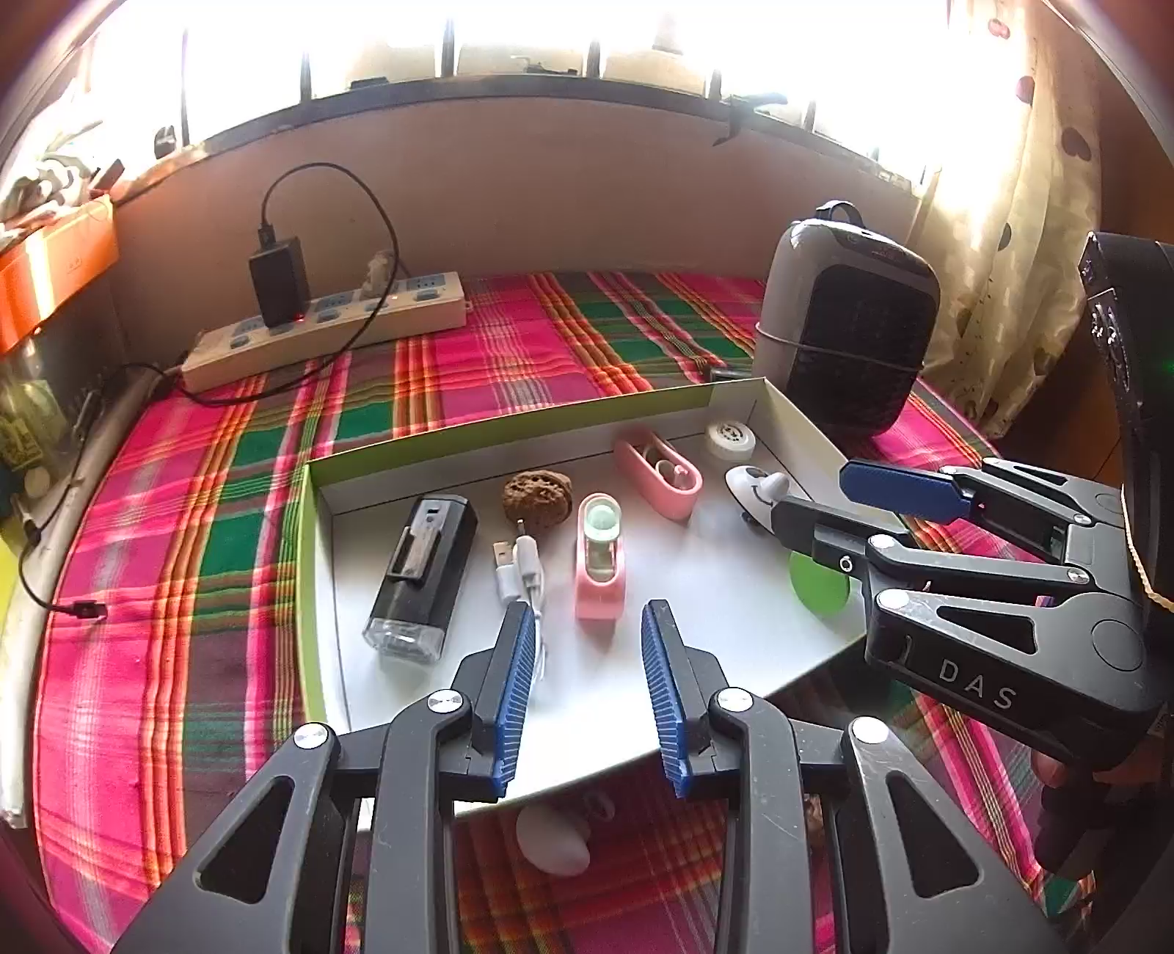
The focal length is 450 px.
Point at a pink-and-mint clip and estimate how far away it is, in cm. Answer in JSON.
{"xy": [662, 475], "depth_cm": 21.5}
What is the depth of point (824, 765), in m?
0.062
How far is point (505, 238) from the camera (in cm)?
39.6
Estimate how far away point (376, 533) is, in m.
0.186
